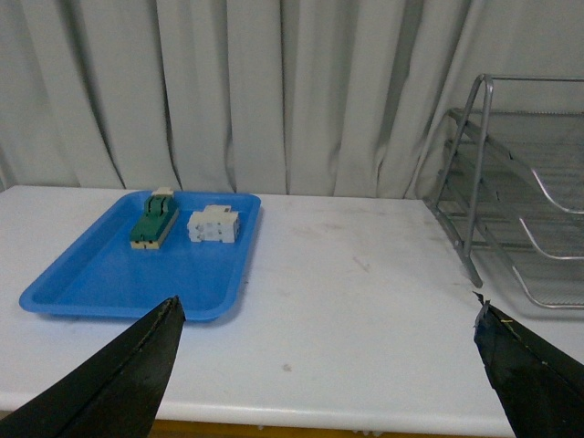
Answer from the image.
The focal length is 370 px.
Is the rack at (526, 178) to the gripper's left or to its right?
right
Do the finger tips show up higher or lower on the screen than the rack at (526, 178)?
lower
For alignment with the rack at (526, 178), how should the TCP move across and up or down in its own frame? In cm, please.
26.7 to the right, 9.6 down
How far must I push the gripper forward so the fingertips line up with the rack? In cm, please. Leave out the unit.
31.7
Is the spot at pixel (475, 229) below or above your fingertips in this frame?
above
